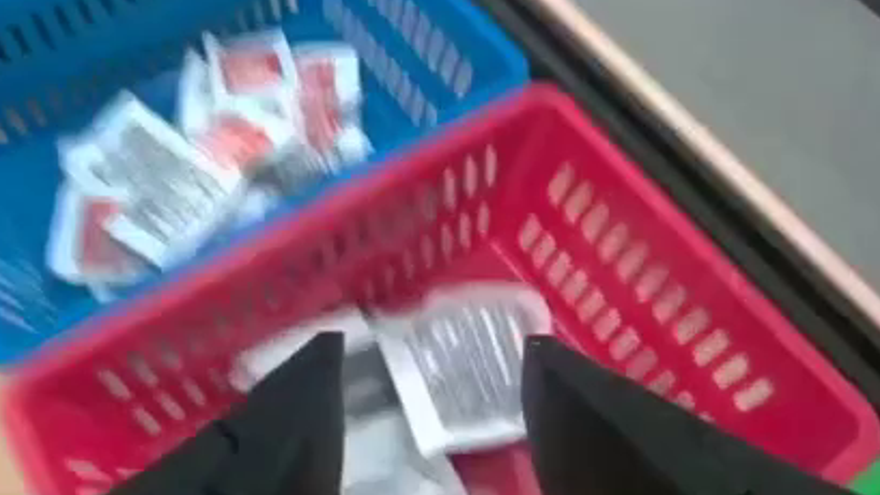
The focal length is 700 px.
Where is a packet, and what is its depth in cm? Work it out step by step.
Pixel: (450, 343)
Edges: (452, 290), (503, 443)
Size in pixels = √((503 − 452)² + (443 − 290)²) = 161 px
Actual size ≈ 4.6 cm
Depth = focal length × actual size ÷ size in pixels = 700 × 4.6 ÷ 161 = 20.0 cm
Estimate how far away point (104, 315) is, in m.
0.15
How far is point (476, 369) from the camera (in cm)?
19.0
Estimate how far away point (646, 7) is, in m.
1.46
